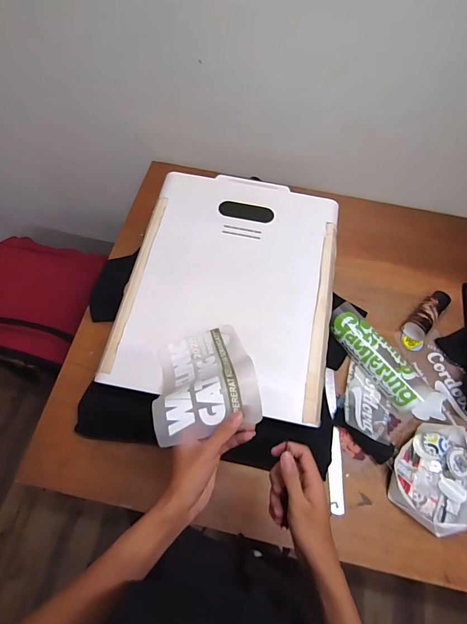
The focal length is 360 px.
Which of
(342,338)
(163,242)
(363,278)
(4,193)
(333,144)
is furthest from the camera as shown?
(4,193)

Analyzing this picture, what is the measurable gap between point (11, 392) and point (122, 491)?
1060 millimetres

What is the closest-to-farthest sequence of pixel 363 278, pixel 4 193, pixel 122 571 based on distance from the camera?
pixel 122 571 → pixel 363 278 → pixel 4 193

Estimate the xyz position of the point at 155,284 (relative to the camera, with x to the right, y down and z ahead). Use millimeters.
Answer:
(-154, -55, 707)

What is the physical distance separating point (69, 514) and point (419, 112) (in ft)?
5.665

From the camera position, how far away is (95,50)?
1675 millimetres

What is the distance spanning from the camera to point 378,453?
74.5 centimetres

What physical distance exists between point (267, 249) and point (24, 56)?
1.664 m

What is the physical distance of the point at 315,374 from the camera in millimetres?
658

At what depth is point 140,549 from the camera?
0.395 meters

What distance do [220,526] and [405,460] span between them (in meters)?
0.398

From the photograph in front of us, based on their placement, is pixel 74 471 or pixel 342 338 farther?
pixel 342 338

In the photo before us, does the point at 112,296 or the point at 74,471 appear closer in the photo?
the point at 74,471

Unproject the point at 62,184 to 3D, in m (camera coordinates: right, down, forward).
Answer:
(-0.916, -0.681, 1.894)

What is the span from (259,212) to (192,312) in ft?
0.925

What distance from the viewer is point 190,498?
1.386 ft

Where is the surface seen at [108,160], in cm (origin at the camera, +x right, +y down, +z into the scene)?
(-68.4, -82.7, 193.3)

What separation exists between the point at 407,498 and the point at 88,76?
2.110m

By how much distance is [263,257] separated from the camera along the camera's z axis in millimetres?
743

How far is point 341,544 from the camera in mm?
693

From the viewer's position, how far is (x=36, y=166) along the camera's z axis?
5.885ft

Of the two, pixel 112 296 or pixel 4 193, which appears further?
pixel 4 193

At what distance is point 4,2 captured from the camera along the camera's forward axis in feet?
4.755
